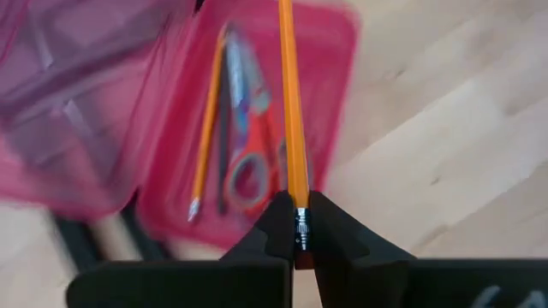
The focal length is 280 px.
Which is closer to where the photo was taken from, the orange pencil at 205,136 or the surface at 294,192?
the surface at 294,192
How far from the camera would you say the surface at 85,190 is?
approx. 9.2in
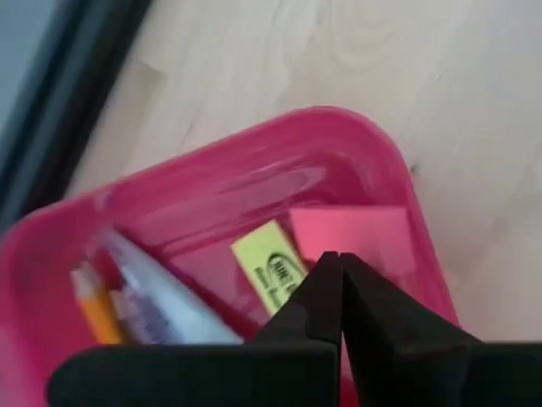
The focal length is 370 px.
How far from the camera would you say the surface at 71,336 is?
approx. 5.6in
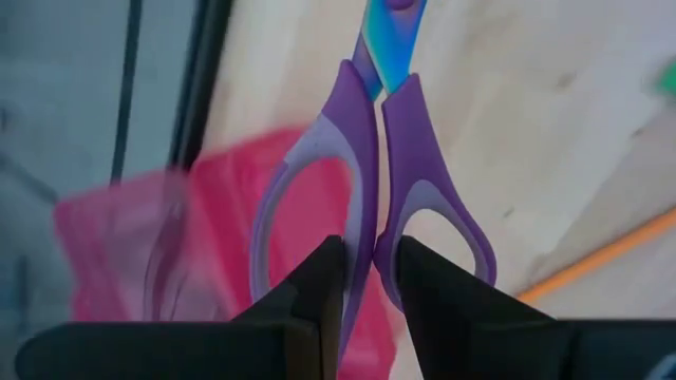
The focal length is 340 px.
How far from the camera would you say the purple scissors at 369,190 is?
approx. 3.7in
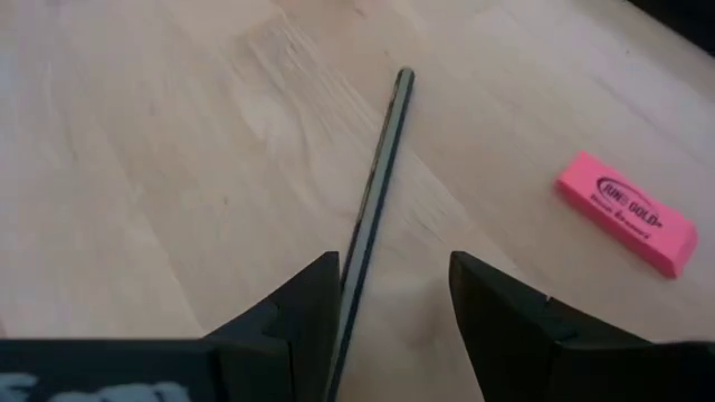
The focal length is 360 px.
How far from the camera would you say the dark pencil at 380,178 is?
approx. 5.2in
